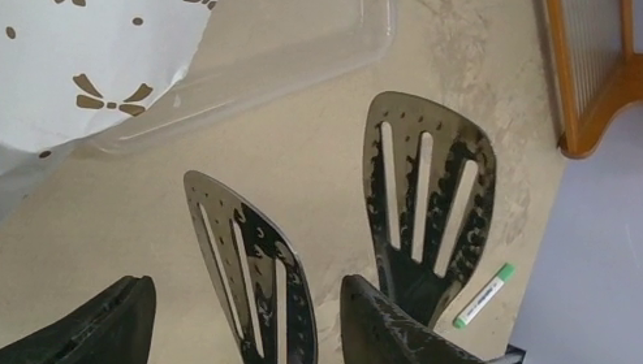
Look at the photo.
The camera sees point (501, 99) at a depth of 23.7 inches.
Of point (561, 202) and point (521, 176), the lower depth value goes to point (521, 176).
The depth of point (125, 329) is 4.6 inches.
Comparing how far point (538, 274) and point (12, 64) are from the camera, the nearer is point (12, 64).
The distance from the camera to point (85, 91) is 4.9 inches.
